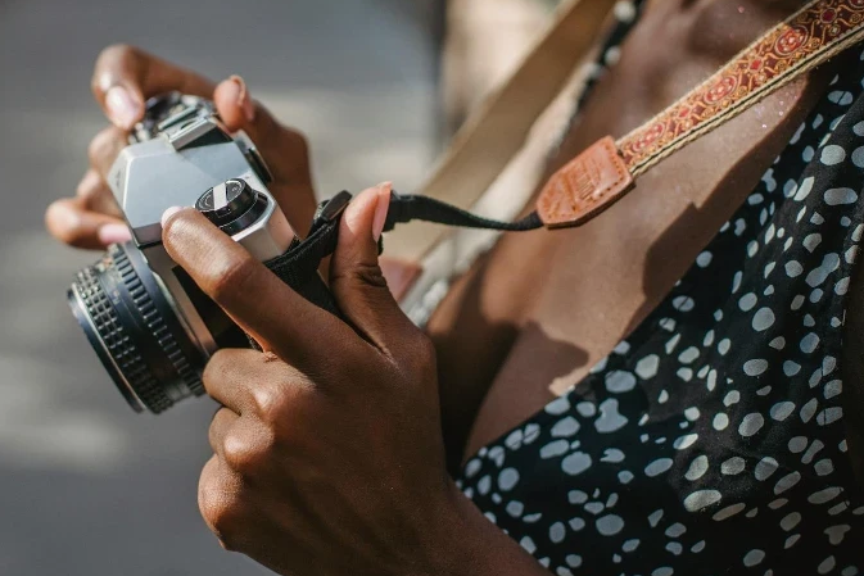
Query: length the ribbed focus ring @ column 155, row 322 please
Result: 6 cm
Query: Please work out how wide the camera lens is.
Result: 6 cm
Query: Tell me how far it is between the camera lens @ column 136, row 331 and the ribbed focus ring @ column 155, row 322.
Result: 1 cm
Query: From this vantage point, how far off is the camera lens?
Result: 58 cm
